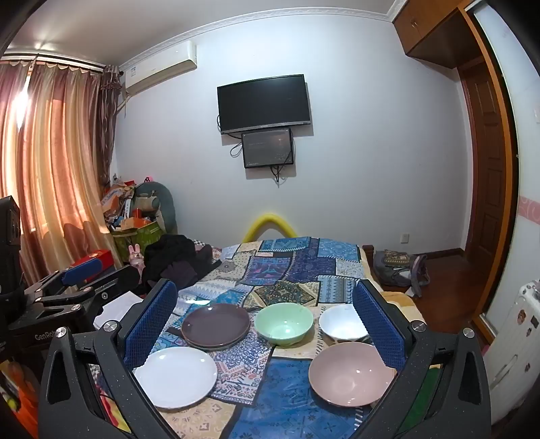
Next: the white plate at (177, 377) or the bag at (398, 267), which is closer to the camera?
white plate
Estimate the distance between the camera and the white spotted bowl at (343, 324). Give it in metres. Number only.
0.475
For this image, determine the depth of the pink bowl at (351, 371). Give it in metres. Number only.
0.309
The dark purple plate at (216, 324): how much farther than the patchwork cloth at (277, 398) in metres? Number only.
0.250
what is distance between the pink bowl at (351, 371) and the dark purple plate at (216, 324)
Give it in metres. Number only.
0.378
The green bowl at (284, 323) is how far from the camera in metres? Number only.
0.514
